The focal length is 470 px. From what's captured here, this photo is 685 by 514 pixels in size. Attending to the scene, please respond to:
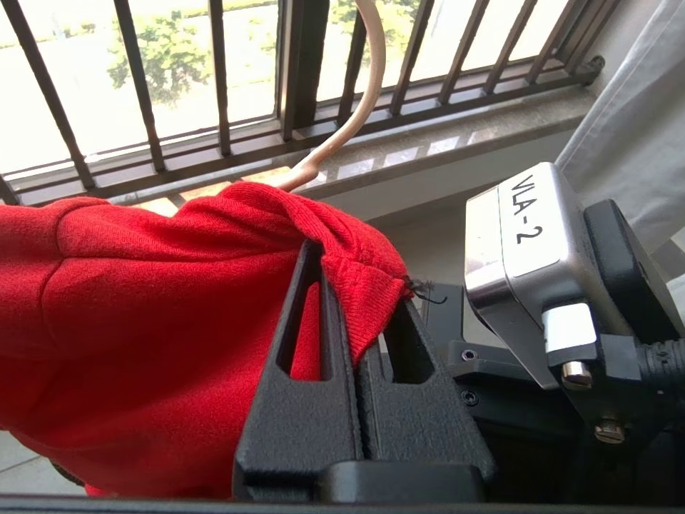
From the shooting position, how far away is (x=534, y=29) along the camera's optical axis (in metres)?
1.096

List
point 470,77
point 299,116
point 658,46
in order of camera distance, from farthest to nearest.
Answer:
1. point 470,77
2. point 299,116
3. point 658,46

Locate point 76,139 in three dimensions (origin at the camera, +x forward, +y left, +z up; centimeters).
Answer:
(70.8, 42.8, 18.9)

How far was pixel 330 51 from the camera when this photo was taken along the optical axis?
0.874 meters

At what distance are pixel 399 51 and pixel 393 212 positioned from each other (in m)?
0.395

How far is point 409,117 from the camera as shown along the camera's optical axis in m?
1.038

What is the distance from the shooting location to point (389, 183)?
1080 mm

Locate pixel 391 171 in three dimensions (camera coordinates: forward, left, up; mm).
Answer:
(1028, -104, 186)

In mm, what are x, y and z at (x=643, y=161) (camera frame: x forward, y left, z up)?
(655, -400, 127)

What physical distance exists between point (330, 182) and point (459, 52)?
1.261 feet

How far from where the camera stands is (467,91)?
1.102 metres

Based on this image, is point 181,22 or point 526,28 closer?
point 181,22

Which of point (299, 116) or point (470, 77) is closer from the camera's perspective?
point (299, 116)

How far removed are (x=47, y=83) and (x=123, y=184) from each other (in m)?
0.232

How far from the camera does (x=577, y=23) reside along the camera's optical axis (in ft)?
3.789

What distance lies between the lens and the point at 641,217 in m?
0.665

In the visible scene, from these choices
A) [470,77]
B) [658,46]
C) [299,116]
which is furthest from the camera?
[470,77]

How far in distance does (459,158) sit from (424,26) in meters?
0.333

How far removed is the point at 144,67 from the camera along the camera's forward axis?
27.50 inches

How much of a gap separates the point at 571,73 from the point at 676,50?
2.303 ft

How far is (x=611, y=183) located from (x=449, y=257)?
0.562 m

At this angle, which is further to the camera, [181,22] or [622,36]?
[622,36]

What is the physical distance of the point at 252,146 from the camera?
0.909 m
